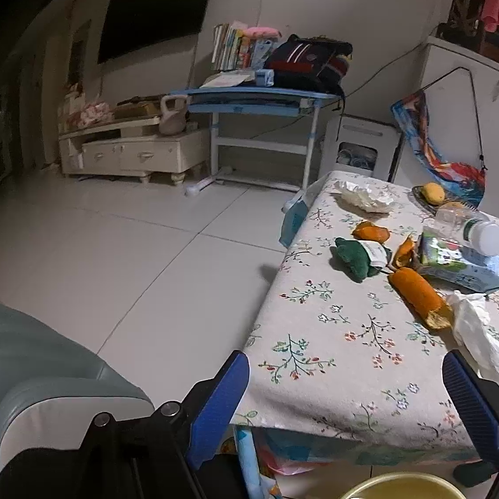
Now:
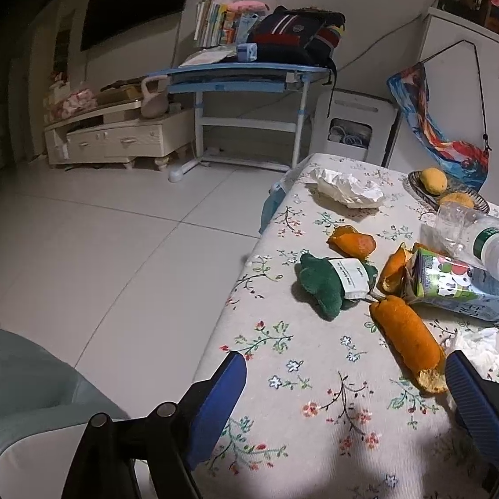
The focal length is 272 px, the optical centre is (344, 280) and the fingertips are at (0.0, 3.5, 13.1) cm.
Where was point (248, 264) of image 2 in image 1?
[294, 245]
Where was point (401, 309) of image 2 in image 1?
[411, 274]
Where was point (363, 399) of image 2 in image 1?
[388, 332]
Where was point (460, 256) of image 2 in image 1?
[453, 239]
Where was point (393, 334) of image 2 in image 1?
[406, 291]
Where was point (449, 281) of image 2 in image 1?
[445, 254]
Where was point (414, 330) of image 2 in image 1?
[421, 286]
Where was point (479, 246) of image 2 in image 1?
[467, 232]
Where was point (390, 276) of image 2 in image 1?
[401, 256]
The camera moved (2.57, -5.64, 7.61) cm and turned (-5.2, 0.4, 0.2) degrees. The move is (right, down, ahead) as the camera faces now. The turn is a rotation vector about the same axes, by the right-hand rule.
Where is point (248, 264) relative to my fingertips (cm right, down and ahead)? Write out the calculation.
In image 1: (294, 245)
Lens distortion: small
Corrected for the turn = (294, 245) rotated by (5.2, -0.4, -0.2) degrees = (291, 220)
Shift in y = 220 − 264 = -44 px
Pixels from centre = 220 − 280 = -60 px
Depth = (focal length × move down − pixels from centre × move ahead) ÷ shift = (272 × (-5.64) − (-60) × 7.61) ÷ (-44) = (-1534.08 − (-456.6)) ÷ (-44) = -1077.48 ÷ (-44) = 24.5 cm
Right of the camera ≈ -9.1 cm
Down from the camera ≈ -1.5 cm
From the fingertips = (right, down, depth) − fingertips = (-9.1, -1.5, 24.5) − (0.0, 3.5, 13.1) = (-9.1, -5.0, 11.4) cm
Between the fingers? no
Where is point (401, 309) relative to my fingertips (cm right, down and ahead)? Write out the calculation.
In image 1: (411, 274)
Lens distortion: small
Corrected for the turn = (411, 274) rotated by (5.2, -0.4, -0.2) degrees = (409, 249)
Shift in y = 249 − 309 = -60 px
Pixels from centre = 249 − 280 = -31 px
Depth = (focal length × move down − pixels from centre × move ahead) ÷ shift = (272 × (-5.64) − (-31) × 7.61) ÷ (-60) = (-1534.08 − (-235.91)) ÷ (-60) = -1298.17 ÷ (-60) = 21.6 cm
Right of the camera = (x − centre x) × depth ÷ focal length = (401 − 344) × 21.6 ÷ 272 = 4.5 cm
Down from the camera = (y − centre y) × depth ÷ focal length = (309 − 280) × 21.6 ÷ 272 = 2.3 cm
From the fingertips = (right, down, depth) − fingertips = (4.5, 2.3, 21.6) − (0.0, 3.5, 13.1) = (4.5, -1.2, 8.5) cm
Between the fingers? no
